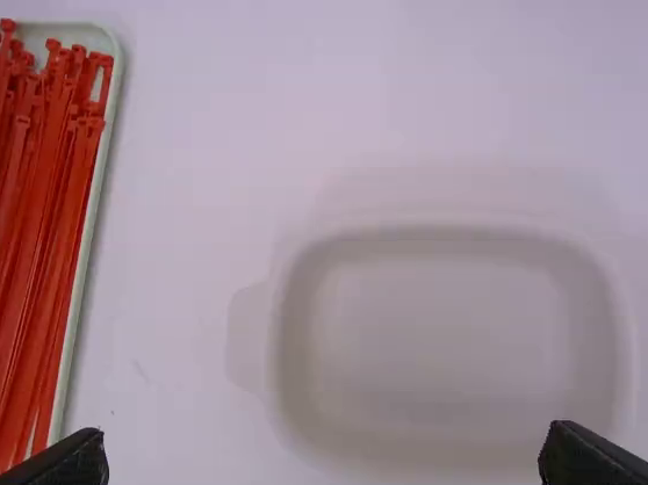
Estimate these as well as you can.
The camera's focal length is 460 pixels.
**I'm wondering whether the shallow white plastic dish located at (434, 339) is less wide than 450 millimeters. Format: JSON**
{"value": true}

